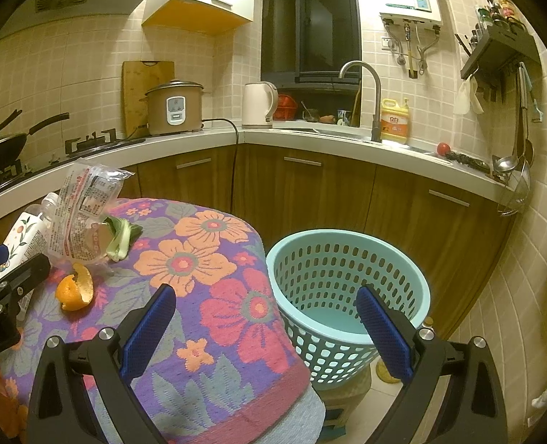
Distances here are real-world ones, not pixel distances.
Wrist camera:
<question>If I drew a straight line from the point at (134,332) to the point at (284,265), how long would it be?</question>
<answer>33.3 cm.</answer>
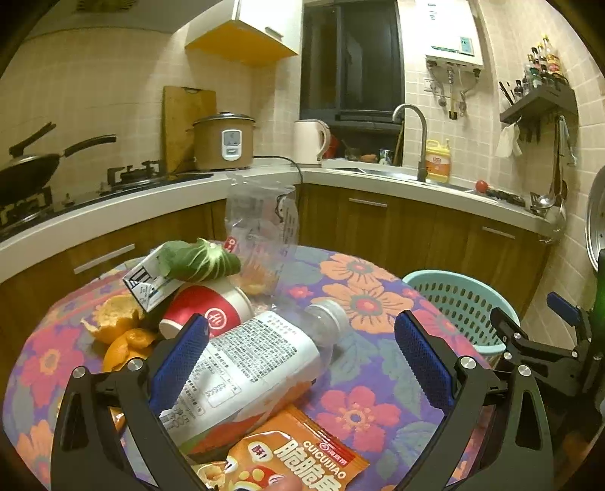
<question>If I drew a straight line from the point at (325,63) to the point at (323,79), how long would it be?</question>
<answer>14.1 cm.</answer>
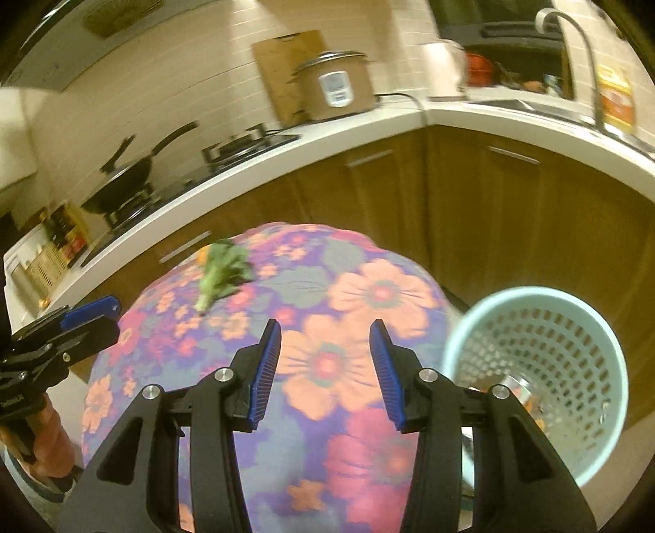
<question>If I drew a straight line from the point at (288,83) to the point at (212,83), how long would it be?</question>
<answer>33.1 cm.</answer>
